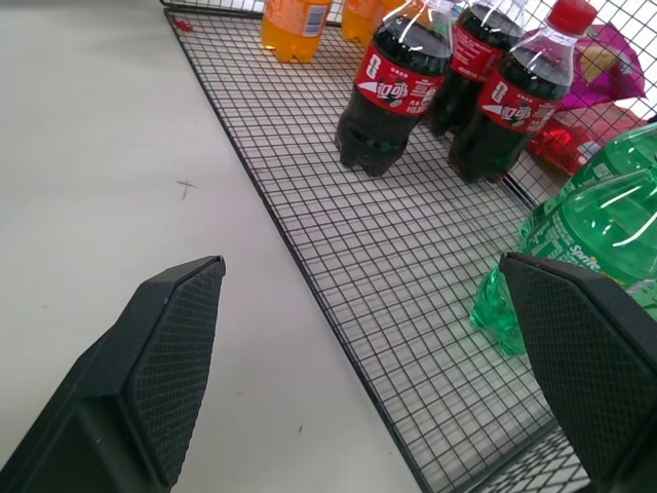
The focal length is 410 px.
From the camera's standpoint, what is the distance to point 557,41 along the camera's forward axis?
12.47 inches

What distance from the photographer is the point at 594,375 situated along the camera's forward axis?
6.9 cm

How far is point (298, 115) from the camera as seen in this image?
380mm

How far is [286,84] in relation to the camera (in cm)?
40.7

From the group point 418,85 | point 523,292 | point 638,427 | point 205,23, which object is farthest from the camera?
point 205,23

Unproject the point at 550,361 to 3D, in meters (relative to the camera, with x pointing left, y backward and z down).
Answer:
(-0.046, -0.082, 0.023)

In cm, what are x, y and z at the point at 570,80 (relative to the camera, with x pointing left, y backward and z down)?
(-20.3, -33.3, -13.6)

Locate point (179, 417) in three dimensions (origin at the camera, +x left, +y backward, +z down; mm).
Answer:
(26, -73, 31)

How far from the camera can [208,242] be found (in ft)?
0.857

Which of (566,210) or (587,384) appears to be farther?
(566,210)

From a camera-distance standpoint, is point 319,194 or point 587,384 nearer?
point 587,384

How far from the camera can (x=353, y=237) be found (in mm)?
304

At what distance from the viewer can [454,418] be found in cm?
23.6

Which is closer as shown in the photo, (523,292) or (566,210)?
(523,292)

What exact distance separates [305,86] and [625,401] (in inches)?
15.89

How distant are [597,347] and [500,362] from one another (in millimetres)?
224

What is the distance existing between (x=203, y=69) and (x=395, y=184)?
208 mm

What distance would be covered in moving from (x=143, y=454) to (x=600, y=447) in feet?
0.244

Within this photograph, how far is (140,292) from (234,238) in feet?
0.655

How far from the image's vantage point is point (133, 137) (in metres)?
0.297

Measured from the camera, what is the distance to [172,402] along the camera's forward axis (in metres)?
0.070

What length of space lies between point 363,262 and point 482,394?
4.49 inches

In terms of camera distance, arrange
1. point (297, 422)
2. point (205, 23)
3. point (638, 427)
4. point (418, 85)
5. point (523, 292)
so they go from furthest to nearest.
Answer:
point (205, 23) → point (418, 85) → point (297, 422) → point (523, 292) → point (638, 427)
